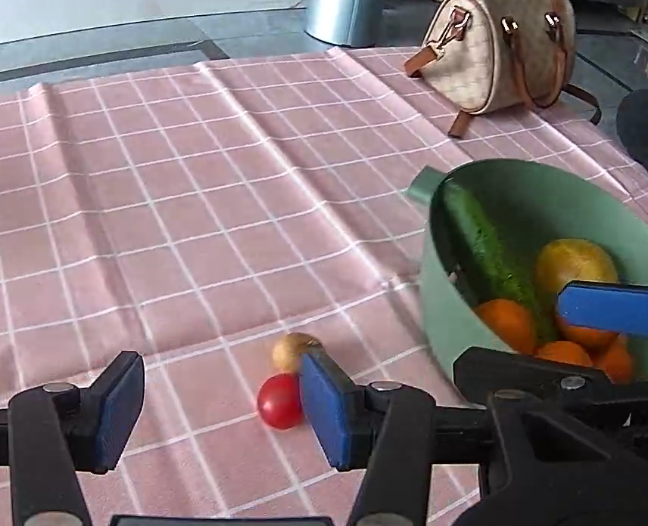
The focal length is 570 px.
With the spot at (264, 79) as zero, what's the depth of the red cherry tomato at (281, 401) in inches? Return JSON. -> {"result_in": -10.9}
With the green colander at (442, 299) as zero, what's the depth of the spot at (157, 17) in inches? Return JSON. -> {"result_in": 51.2}
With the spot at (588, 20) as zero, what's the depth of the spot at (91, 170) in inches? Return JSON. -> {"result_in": -89.2}
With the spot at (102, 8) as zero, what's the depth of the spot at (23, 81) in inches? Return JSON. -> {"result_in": -9.6}
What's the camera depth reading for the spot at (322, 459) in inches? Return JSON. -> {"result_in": 10.9}
